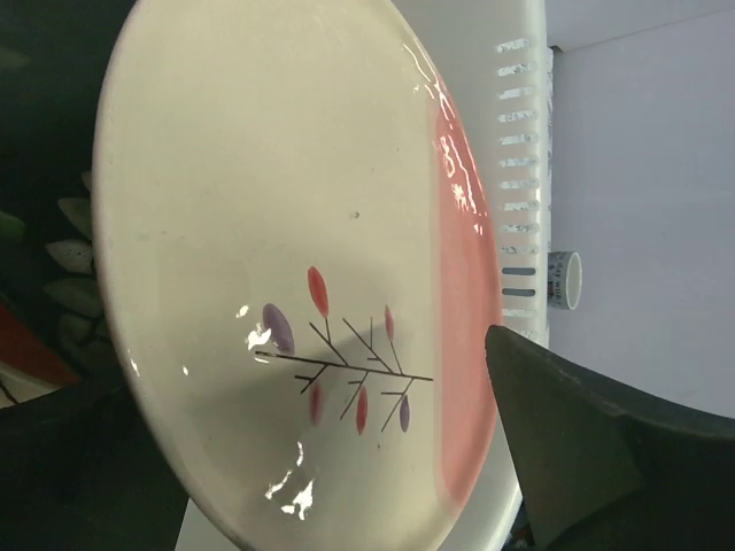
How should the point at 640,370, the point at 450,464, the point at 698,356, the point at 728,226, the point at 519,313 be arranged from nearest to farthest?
the point at 450,464 → the point at 519,313 → the point at 728,226 → the point at 698,356 → the point at 640,370

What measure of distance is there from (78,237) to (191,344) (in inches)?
2.89

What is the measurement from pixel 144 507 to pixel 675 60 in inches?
32.51

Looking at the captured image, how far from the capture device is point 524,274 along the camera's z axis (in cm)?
24.9

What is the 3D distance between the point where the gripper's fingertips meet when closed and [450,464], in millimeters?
64

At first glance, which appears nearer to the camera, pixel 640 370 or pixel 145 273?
pixel 145 273

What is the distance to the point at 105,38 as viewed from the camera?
0.447 ft

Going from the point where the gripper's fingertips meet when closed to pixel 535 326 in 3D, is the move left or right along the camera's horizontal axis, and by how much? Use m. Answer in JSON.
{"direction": "right", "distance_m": 0.101}

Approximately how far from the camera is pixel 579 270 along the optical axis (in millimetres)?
548

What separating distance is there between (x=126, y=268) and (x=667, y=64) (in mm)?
813

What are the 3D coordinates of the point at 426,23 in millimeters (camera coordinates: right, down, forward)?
(36, -134, 233)

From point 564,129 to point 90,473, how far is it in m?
0.822

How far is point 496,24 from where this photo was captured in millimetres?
226

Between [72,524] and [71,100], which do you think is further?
[71,100]

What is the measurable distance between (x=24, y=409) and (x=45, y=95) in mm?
92

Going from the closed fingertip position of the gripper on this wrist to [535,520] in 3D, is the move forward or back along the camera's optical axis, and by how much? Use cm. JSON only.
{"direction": "back", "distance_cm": 3.9}

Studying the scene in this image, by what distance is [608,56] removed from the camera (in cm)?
69.4

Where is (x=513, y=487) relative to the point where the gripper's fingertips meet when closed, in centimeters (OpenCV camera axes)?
(8.7, 9.7, 9.7)

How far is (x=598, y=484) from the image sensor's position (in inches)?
3.20

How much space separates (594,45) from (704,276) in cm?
39.1

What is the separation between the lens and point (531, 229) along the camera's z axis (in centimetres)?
24.4

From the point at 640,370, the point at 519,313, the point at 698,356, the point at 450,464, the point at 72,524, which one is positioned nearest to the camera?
the point at 72,524

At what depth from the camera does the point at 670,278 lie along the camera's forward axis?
67.5 cm

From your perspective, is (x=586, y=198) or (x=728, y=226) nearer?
(x=728, y=226)

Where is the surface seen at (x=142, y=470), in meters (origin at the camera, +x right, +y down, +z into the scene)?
(-0.046, 0.040, 0.095)

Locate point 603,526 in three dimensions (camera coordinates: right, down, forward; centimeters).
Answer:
(4.4, 4.4, 8.0)

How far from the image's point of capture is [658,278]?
68.5 centimetres
